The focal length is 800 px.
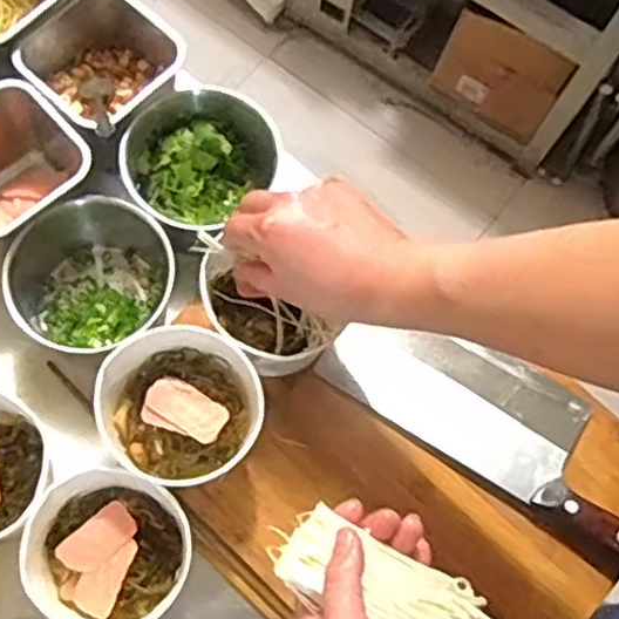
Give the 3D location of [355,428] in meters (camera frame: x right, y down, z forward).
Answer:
(0.036, 0.100, 0.657)

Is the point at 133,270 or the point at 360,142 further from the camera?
the point at 360,142

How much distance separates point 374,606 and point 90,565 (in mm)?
221

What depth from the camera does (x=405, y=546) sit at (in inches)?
20.84

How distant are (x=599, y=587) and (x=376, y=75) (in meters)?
1.393

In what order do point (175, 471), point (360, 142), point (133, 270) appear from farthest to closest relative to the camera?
point (360, 142) → point (133, 270) → point (175, 471)

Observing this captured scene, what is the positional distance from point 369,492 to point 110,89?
43.0cm

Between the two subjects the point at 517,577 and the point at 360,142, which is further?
the point at 360,142

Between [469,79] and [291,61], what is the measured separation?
0.386 metres

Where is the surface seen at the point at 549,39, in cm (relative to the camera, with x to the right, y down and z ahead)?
(41.6, -47.2, 149.3)

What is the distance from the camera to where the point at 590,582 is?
0.632 meters

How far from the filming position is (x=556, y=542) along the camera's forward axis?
2.098ft

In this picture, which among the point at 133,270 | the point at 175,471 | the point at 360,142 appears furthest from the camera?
the point at 360,142

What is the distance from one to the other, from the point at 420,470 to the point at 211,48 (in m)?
1.323

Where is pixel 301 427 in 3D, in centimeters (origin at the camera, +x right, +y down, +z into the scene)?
(-0.8, 9.9, 65.3)

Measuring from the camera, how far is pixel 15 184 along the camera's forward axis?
0.715 meters

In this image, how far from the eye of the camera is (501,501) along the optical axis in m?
0.647

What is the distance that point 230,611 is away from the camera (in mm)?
614

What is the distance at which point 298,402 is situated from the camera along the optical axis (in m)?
0.656

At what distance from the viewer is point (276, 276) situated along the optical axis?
0.566 meters

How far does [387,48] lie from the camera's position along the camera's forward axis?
5.719ft

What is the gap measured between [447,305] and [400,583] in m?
0.179
